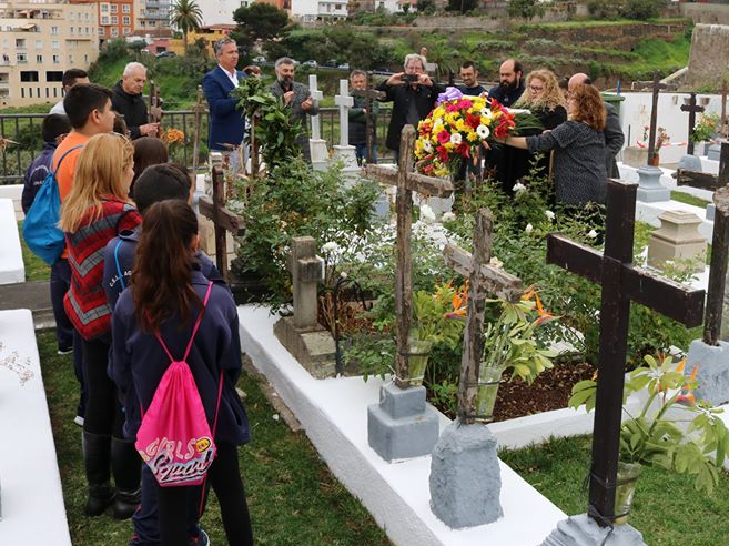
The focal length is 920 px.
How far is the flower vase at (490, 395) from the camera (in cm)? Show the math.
Edge pixels: (493, 363), (482, 420)
True size ≈ 23.4 cm
Apparent size = sqrt((493 - 482)^2 + (420 - 363)^2) = 58 px
Distance from the camera = focal length * true size / apparent size = 920 * 23.4 / 58 = 371.2 cm
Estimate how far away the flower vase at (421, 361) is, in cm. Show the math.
Edge pixels: (421, 339), (417, 385)
True size ≈ 21.5 cm
Apparent size = sqrt((421 - 417)^2 + (385 - 339)^2) = 46 px
Distance from the camera = focal length * true size / apparent size = 920 * 21.5 / 46 = 430.0 cm
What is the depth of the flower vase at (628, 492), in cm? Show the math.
Edge pixels: (631, 462), (620, 523)
True size ≈ 20.0 cm
Apparent size = sqrt((631 - 620)^2 + (523 - 462)^2) = 62 px
Distance from the camera = focal length * true size / apparent size = 920 * 20.0 / 62 = 296.8 cm
